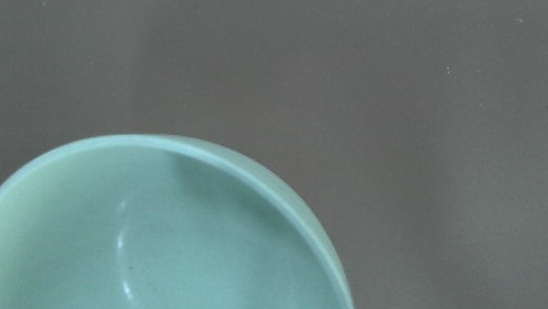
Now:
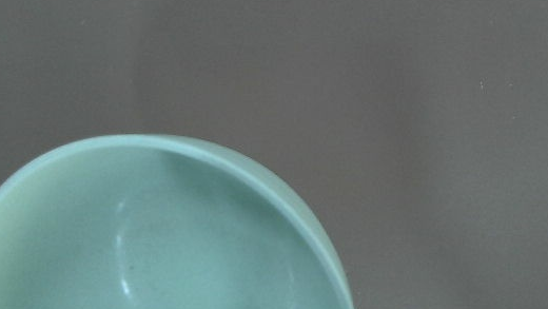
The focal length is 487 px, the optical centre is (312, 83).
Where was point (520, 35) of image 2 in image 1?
[488, 18]
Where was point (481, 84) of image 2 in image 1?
[448, 69]
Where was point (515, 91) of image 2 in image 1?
[483, 76]
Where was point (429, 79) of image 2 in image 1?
[395, 63]
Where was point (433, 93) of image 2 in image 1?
[399, 77]
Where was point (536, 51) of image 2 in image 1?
[505, 35]
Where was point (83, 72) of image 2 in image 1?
[45, 52]
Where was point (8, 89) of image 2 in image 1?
out of view
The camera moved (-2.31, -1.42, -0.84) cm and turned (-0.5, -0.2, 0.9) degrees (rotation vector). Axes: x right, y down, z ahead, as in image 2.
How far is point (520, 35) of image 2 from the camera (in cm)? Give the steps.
In image 1: (488, 18)
Lens distortion: small
Corrected for the turn = (488, 18) rotated by (0.5, 0.2, -0.9) degrees = (489, 11)
Disparity in x = 489 - 520 = -31 px
Pixels from centre = 489 - 312 = 177 px
Depth = (focal length * move right - pixels from centre * move ahead) / disparity = (487 * (-2.31) - 177 * (-0.84)) / (-31) = (-1124.97 - (-148.68)) / (-31) = -976.29 / (-31) = 31.5 cm
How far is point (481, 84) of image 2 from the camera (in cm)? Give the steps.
In image 1: (448, 69)
Lens distortion: small
Corrected for the turn = (448, 69) rotated by (0.5, 0.2, -0.9) degrees = (450, 63)
Disparity in x = 450 - 481 = -31 px
Pixels from centre = 450 - 312 = 138 px
Depth = (focal length * move right - pixels from centre * move ahead) / disparity = (487 * (-2.31) - 138 * (-0.84)) / (-31) = (-1124.97 - (-115.92)) / (-31) = -1009.05 / (-31) = 32.5 cm
